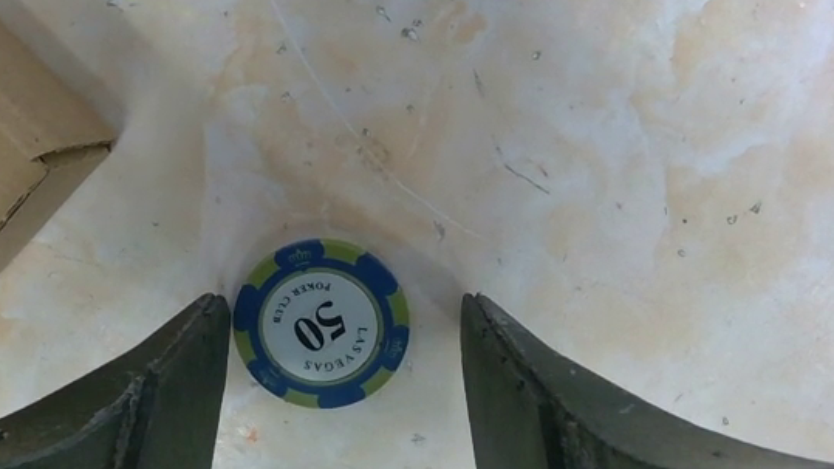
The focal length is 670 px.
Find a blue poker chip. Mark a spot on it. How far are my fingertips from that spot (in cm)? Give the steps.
Where the fingertips would meet: at (343, 311), depth ≈ 14.9 cm
Blue poker chip: at (321, 313), depth ≈ 15.0 cm
Forward = object depth - fingertip depth = 15.0 - 14.9 = 0.1 cm
Right of the fingertips ≈ -0.5 cm
Down from the fingertips ≈ 0.1 cm
Distance = sqrt(forward^2 + right^2 + down^2) = sqrt(0.1^2 + (-0.5)^2 + 0.1^2) = 0.5 cm
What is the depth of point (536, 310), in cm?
15.2
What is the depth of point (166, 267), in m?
0.153
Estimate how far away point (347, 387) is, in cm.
15.4
